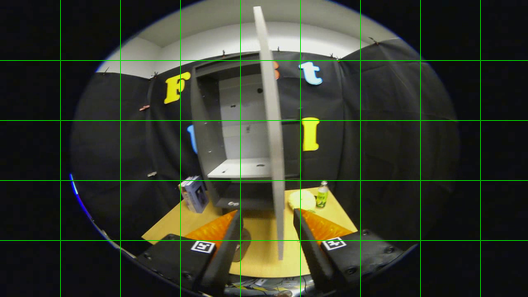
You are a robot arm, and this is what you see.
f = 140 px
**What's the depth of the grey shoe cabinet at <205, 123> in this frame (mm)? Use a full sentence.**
From the viewpoint of this photo, the grey shoe cabinet at <205, 123> is 599 millimetres away.

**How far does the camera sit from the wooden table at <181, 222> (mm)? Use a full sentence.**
The wooden table at <181, 222> is at a depth of 601 millimetres.

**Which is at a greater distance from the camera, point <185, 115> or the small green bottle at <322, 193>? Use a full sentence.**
Checking point <185, 115> against the small green bottle at <322, 193>, the farther from the camera turns out to be point <185, 115>.

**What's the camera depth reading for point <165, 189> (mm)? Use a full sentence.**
In this image, the depth of point <165, 189> is roughly 921 millimetres.

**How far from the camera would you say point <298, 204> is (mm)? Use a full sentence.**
The image puts point <298, 204> at a depth of 697 millimetres.

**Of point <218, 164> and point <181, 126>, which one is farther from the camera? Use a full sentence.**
Of point <181, 126> and point <218, 164>, the camera is farther from point <181, 126>.

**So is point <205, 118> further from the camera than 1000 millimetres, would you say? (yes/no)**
no

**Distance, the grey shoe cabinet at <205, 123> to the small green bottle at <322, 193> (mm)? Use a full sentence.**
The vector from the grey shoe cabinet at <205, 123> to the small green bottle at <322, 193> has a length of 746 millimetres.

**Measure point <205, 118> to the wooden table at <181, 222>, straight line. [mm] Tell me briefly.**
Straight-line distance, point <205, 118> to the wooden table at <181, 222>: 719 millimetres.

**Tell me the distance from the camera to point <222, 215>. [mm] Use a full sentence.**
Measured from the camera, point <222, 215> is 693 millimetres away.

